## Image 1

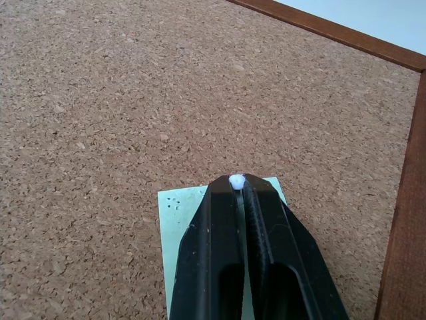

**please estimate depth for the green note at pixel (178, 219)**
9.7 cm

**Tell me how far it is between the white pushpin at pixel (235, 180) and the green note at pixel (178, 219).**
2.6 cm

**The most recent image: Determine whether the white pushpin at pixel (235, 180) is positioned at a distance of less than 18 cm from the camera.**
Yep

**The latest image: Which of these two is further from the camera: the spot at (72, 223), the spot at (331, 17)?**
The spot at (331, 17)

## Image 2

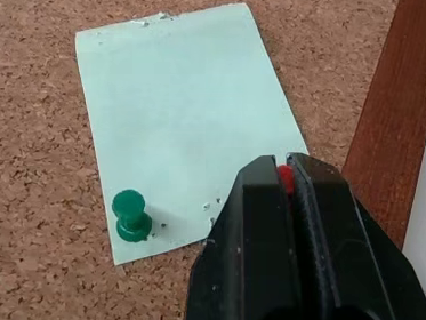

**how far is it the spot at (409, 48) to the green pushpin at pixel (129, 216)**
9.6 cm

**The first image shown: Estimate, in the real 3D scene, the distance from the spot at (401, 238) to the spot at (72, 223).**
12.4 cm

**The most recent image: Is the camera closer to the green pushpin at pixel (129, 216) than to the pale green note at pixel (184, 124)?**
Yep

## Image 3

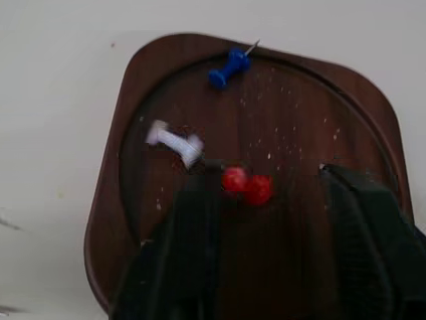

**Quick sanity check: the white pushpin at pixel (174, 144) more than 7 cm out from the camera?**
Yep

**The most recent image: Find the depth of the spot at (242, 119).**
13.1 cm

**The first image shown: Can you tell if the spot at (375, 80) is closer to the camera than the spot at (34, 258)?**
Nope

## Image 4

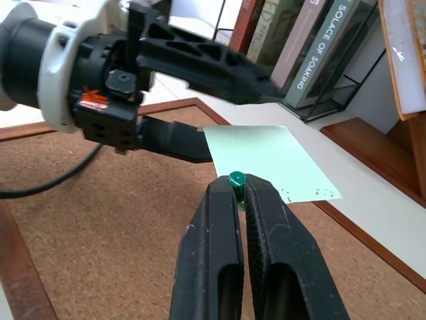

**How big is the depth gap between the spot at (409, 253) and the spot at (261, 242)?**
22.2 cm

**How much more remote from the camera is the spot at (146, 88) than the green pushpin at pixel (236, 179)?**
6.4 cm

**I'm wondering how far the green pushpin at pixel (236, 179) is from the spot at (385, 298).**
22.4 cm

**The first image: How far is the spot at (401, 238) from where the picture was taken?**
10.0 cm

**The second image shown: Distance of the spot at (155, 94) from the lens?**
12.1 cm

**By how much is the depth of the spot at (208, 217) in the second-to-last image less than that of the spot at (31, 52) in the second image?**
4.9 cm

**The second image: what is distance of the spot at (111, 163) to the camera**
11.0 cm

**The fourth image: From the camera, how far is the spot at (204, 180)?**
27.1 cm

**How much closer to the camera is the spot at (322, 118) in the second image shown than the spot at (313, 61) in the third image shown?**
2.6 cm

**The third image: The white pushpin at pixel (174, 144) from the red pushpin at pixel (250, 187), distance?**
2.6 cm

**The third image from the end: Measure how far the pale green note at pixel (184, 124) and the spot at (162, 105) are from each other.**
0.8 cm

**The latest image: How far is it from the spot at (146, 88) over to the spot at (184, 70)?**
3.9 cm

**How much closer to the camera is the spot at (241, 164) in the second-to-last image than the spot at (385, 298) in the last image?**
10.3 cm

